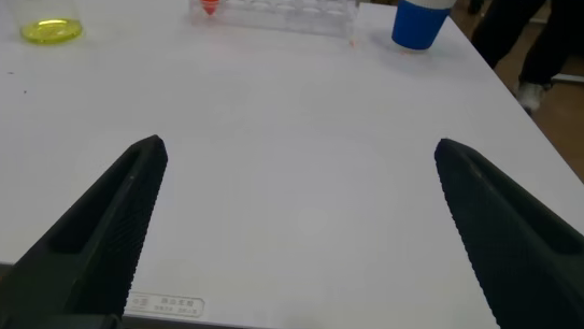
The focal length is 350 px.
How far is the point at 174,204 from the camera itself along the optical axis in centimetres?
27.1

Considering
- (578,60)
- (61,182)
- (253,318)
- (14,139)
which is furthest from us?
(578,60)

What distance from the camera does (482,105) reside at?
0.434 metres

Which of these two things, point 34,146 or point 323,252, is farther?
point 34,146

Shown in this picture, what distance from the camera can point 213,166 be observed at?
307 millimetres

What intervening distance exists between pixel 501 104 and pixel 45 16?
0.560 metres

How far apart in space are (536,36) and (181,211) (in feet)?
10.375

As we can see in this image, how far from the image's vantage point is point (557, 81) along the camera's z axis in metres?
2.107

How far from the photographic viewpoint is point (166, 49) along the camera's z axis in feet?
1.454

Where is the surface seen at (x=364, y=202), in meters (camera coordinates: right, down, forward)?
(0.060, 0.032, 0.298)

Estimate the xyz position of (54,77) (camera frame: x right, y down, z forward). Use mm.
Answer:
(-264, -96, 371)

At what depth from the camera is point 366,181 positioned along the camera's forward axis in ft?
1.042

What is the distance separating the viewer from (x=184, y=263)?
236 mm

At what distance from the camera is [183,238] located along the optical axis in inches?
9.87

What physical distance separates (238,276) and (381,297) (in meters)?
0.098

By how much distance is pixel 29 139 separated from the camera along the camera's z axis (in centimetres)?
29.9

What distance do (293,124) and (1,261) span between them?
26.2 centimetres

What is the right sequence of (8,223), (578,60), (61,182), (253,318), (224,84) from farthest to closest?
(578,60) → (224,84) → (61,182) → (8,223) → (253,318)

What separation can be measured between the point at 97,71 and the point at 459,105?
429 millimetres

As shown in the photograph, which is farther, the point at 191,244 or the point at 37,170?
the point at 37,170

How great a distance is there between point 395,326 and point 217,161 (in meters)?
0.190

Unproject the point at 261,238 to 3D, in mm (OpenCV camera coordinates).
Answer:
(-23, 55, 260)

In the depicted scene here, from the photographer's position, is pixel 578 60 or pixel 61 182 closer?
pixel 61 182
